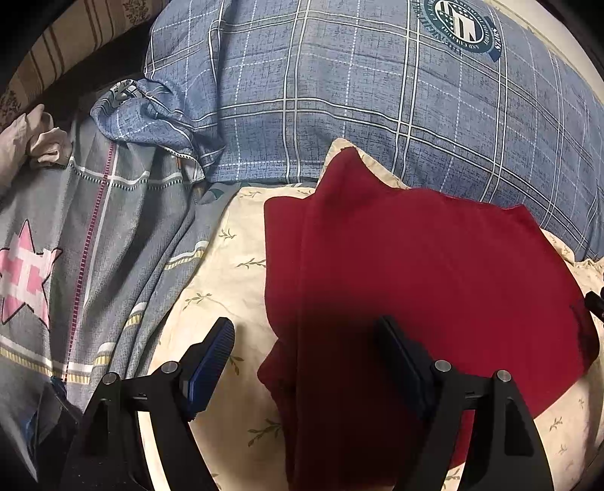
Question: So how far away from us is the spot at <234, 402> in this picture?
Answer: Depth: 10.3 centimetres.

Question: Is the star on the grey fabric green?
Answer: No, the star is pink.

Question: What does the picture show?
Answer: A black gripper is held over a dark red cloth item on cream leaf-patterned fabric, with blue plaid and grey star-decorated fabric items around it.

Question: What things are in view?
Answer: Red cloth item, blue plaid fabric item, grey fabric with a star, cream patterned fabric, black gripper

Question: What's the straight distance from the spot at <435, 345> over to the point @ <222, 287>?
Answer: About 14.4 centimetres apart.

